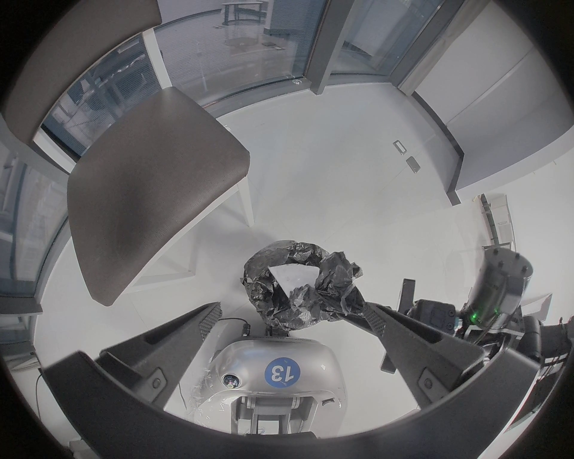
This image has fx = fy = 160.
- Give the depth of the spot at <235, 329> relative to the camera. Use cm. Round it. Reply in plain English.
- The range from the camera to the spot at <235, 329> is 56 cm.
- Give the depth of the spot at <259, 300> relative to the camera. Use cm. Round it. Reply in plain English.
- The range from the camera to the spot at <259, 300> is 37 cm.
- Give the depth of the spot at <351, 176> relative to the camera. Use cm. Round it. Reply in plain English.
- The range from the camera to the spot at <351, 176> is 78 cm.
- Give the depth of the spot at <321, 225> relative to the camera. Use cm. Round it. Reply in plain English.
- The range from the camera to the spot at <321, 225> is 70 cm.
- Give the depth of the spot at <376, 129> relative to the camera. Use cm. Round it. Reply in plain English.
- The range from the camera to the spot at <376, 129> is 92 cm.
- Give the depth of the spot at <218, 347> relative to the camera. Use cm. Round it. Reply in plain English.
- The range from the camera to the spot at <218, 347> is 52 cm.
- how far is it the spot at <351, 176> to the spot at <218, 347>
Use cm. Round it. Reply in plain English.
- The 3D distance between the spot at <351, 176> and the spot at <218, 347> comes to 104 cm.
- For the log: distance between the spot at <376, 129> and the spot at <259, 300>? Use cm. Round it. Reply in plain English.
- Measured in 3D, the distance from the spot at <376, 129> to the spot at <259, 300> is 129 cm.
